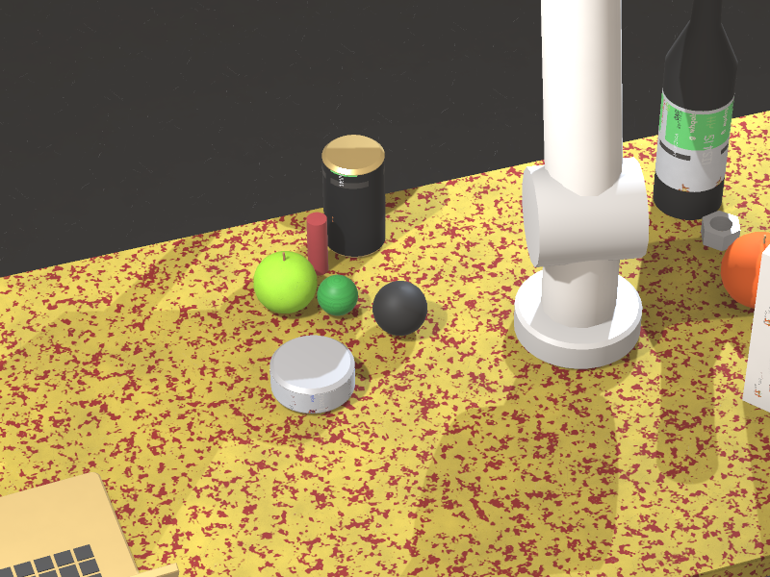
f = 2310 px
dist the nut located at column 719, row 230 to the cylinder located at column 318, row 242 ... 0.4 metres.
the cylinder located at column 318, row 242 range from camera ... 2.4 metres.
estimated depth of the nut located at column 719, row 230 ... 2.5 metres.
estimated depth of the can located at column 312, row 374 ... 2.3 metres.
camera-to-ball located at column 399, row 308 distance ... 2.3 metres.
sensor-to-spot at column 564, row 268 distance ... 2.3 metres.
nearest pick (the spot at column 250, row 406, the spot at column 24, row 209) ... The spot at column 250, row 406.
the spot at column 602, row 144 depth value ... 2.2 metres.
